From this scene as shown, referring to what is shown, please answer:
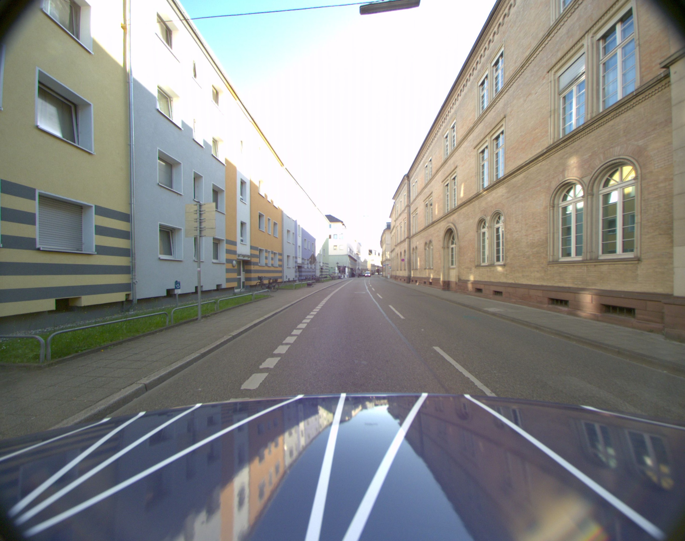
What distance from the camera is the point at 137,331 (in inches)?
231

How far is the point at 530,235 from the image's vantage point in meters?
9.73

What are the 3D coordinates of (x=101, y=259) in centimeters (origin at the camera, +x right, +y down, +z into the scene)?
(-695, -40, 691)

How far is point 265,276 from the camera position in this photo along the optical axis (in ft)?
63.6

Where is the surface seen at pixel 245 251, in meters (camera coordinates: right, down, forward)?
(-6.58, -1.49, 16.10)

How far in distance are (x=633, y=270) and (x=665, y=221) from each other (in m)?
1.27

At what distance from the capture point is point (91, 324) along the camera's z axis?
6.74 m

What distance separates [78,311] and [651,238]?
14433 millimetres

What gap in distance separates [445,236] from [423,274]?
22.9 ft

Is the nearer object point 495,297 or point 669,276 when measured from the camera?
point 669,276

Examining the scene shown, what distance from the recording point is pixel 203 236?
7.07m

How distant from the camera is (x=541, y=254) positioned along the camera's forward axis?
9.15m

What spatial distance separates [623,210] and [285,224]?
910 inches

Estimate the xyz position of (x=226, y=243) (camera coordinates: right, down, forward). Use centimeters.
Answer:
(-664, -171, 1366)

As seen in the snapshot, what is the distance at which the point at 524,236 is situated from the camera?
33.0 feet

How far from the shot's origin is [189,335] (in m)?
6.11

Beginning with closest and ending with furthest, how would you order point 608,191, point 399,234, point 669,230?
1. point 669,230
2. point 608,191
3. point 399,234

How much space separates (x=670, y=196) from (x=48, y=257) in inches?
563

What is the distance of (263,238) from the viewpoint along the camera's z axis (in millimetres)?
19063

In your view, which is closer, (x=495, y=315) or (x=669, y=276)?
(x=669, y=276)

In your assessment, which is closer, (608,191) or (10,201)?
(10,201)

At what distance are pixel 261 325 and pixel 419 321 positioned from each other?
5.08 meters

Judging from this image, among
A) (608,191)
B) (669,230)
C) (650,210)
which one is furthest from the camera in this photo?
(608,191)
